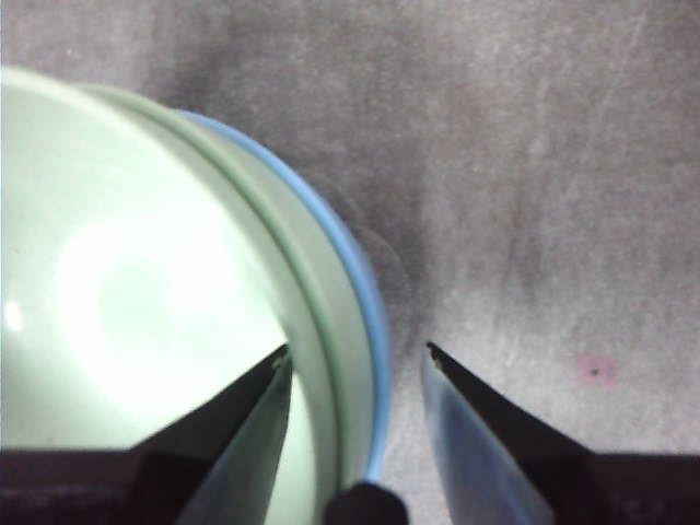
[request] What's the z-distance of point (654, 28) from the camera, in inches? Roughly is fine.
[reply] 6 in
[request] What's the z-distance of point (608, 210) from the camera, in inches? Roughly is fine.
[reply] 6 in
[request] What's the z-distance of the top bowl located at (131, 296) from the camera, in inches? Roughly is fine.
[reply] 7 in
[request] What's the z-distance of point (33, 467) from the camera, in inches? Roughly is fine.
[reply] 2 in
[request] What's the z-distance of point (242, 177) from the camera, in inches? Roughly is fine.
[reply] 4 in
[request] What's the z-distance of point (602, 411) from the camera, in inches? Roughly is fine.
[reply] 6 in
